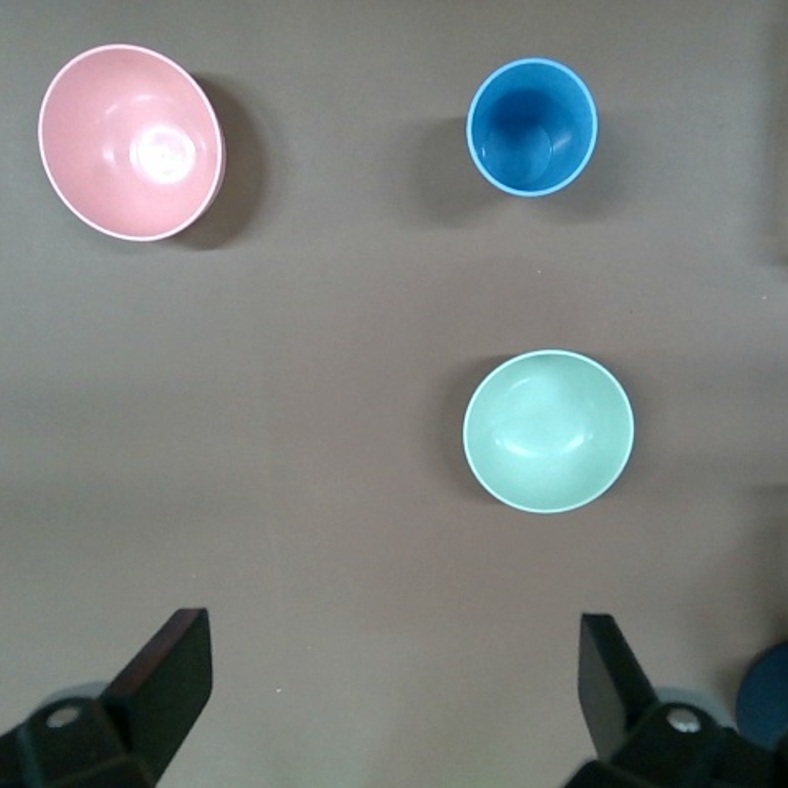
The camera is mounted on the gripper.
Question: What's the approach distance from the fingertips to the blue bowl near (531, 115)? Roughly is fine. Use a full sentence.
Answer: The approach depth from the fingertips to the blue bowl near (531, 115) is about 35 centimeters.

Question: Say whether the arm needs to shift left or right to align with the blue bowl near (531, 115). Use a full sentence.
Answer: With the gripper as reference, the blue bowl near (531, 115) sits to the right.

